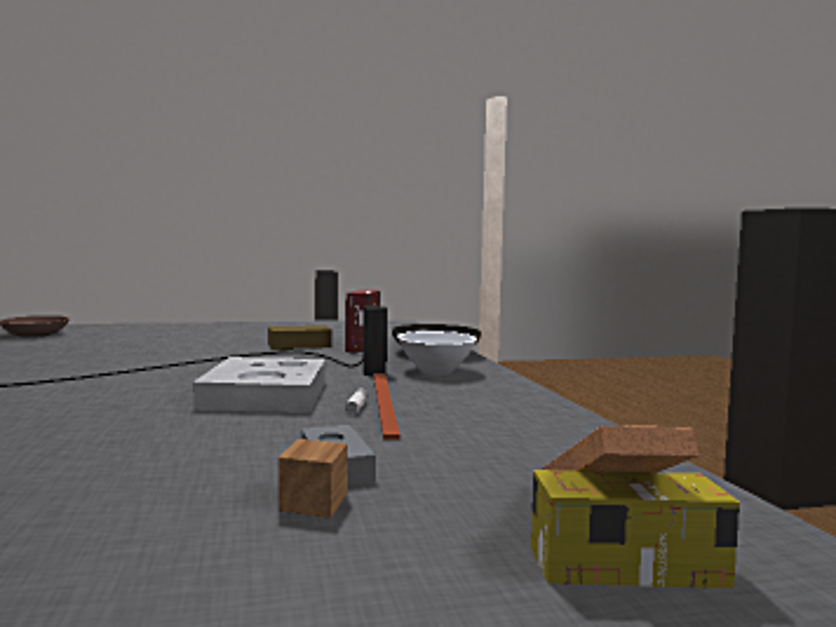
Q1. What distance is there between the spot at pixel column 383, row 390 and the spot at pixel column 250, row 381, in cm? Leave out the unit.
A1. 15

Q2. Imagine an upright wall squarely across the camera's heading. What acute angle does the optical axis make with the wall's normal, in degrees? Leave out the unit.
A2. 7

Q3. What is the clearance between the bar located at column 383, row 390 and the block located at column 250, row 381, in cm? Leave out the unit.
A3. 6

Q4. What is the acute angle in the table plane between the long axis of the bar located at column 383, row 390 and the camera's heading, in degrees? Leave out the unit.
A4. 7

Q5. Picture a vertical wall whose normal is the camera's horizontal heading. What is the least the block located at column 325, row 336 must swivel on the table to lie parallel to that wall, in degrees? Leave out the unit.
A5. 22

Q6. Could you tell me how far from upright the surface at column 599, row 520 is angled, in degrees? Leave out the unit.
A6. 0

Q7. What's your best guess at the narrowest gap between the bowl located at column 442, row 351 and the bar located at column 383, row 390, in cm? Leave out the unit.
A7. 4

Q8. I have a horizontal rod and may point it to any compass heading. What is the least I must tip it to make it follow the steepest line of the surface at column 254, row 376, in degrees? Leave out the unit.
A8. 2

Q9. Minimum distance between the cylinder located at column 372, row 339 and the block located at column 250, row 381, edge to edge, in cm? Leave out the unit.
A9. 6

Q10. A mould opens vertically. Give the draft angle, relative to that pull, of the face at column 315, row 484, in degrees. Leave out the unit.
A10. 0

